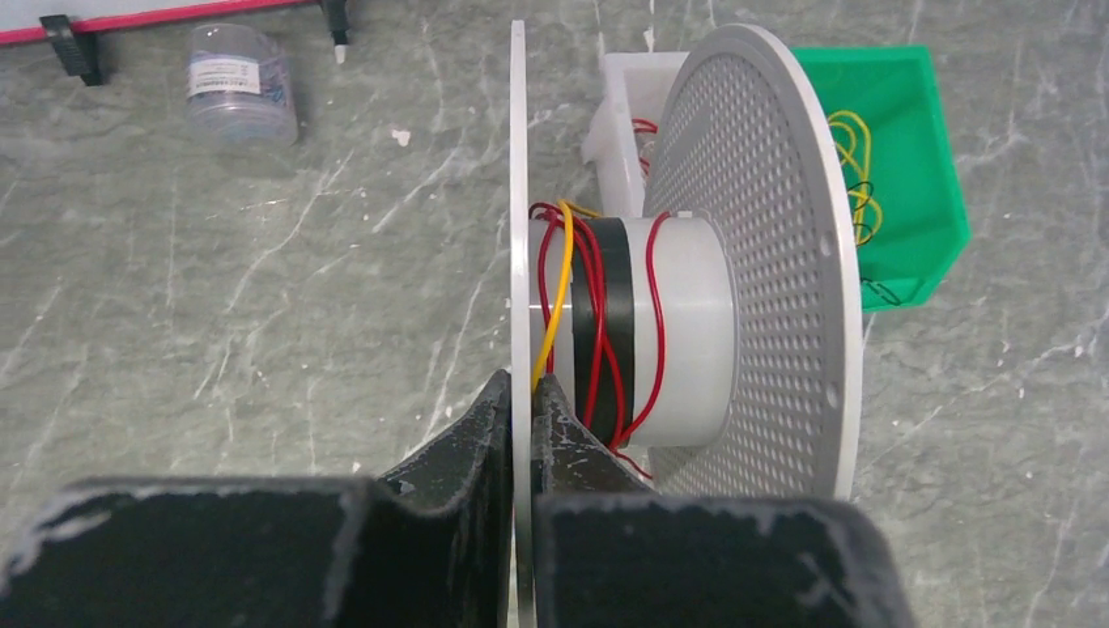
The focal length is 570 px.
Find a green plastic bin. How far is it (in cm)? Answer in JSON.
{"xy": [875, 81], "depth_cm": 40.7}
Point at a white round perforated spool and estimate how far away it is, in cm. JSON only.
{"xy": [744, 164], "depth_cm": 15.6}
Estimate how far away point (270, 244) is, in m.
0.363
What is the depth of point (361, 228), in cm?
37.6
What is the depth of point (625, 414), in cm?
17.2
